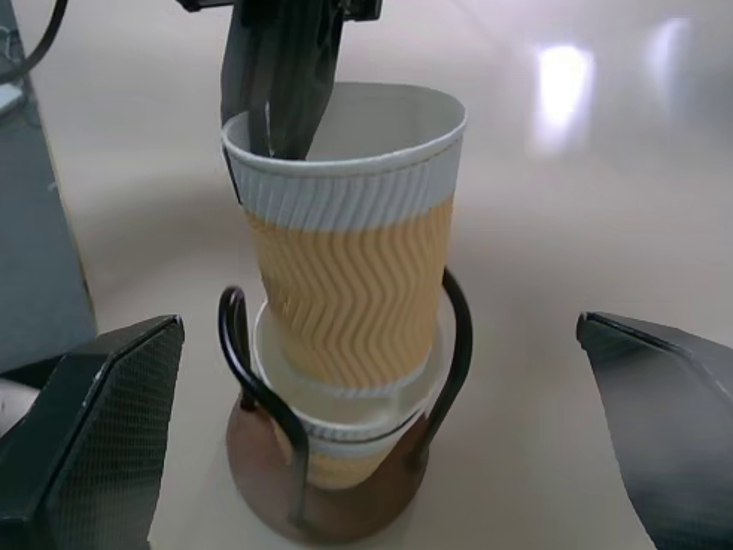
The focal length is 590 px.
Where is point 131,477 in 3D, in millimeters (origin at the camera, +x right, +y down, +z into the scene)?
(-30, 26, 74)

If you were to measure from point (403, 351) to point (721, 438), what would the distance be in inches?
4.93

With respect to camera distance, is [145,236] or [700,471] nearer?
[700,471]

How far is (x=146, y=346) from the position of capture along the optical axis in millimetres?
82

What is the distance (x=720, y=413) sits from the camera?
0.071 m

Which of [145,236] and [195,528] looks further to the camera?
[145,236]

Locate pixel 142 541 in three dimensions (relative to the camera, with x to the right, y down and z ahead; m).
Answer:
(-0.030, 0.036, 0.077)

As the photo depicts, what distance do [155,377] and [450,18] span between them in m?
0.555

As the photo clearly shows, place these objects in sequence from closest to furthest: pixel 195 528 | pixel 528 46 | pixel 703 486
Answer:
pixel 703 486 < pixel 195 528 < pixel 528 46

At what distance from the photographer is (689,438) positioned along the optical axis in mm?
76

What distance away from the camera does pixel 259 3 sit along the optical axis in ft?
0.546

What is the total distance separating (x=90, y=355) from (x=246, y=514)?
0.774 feet

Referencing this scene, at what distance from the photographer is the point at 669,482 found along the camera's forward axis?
7.9 cm

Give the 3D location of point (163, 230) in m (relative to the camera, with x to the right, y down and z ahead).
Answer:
(-0.133, -0.029, 0.377)

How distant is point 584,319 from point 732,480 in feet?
0.126

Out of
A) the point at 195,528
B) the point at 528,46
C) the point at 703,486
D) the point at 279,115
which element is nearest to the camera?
the point at 703,486

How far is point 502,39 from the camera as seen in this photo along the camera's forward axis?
0.552 metres

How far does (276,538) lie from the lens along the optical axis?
10.96 inches

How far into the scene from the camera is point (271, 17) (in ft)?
0.541

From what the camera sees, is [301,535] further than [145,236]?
No

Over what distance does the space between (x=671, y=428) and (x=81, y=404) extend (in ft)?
0.242

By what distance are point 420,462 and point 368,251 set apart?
176mm

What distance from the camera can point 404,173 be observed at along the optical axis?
14.7 centimetres
